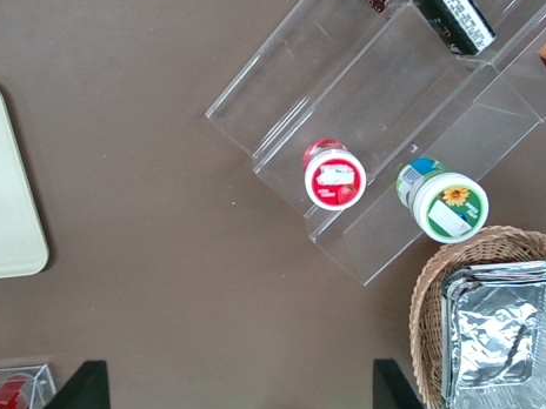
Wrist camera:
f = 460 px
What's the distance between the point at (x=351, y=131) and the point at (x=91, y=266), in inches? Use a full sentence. The distance separating the point at (x=351, y=131) and the point at (x=91, y=266) is roughly 15.8 in.
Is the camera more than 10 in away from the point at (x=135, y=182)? Yep
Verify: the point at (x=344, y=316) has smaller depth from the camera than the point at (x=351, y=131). Nope
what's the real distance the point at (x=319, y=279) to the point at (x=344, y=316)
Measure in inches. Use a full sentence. The vector from the point at (x=319, y=279) to the point at (x=344, y=316) has a length of 2.8 in.
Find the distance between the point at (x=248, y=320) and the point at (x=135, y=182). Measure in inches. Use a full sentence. The vector from the point at (x=248, y=320) to the point at (x=135, y=182) has a length of 9.9 in.
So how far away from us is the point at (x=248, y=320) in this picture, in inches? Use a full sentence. From the viewpoint of this photo, the point at (x=248, y=320) is 25.7 in away.
